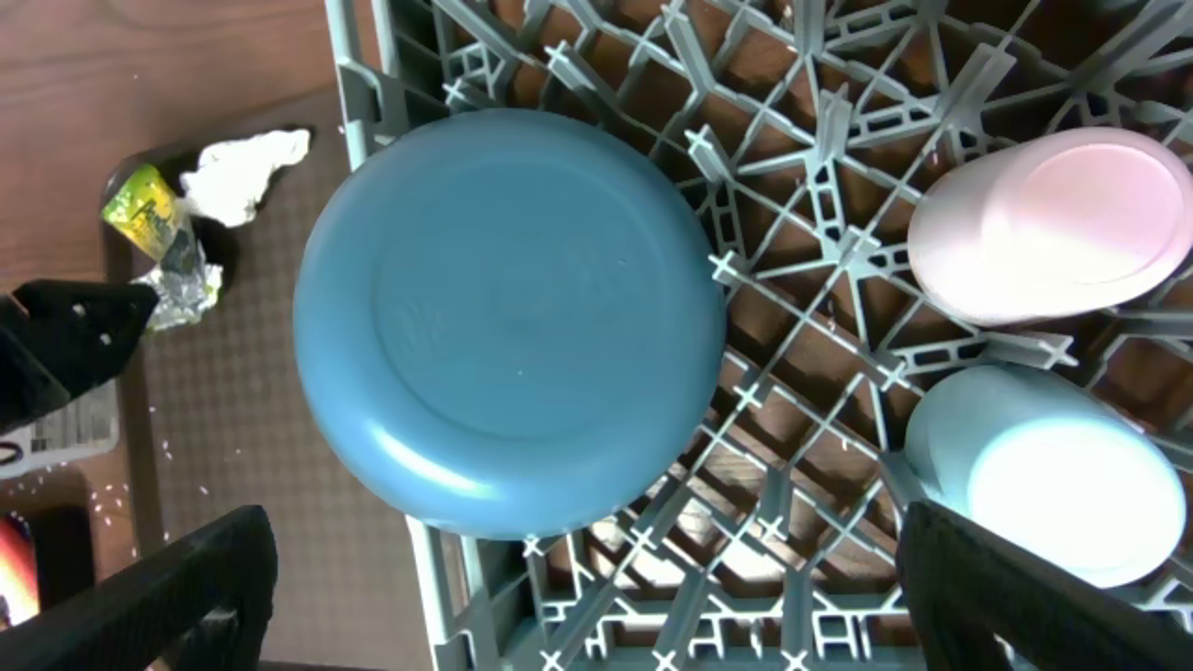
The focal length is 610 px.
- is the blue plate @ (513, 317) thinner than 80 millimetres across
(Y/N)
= N.
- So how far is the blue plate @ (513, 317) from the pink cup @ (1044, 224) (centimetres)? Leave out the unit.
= 18.7
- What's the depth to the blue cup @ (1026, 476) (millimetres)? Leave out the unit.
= 197
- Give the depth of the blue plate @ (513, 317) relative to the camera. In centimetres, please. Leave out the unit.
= 24.5
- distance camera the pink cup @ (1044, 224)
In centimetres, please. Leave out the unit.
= 19.2
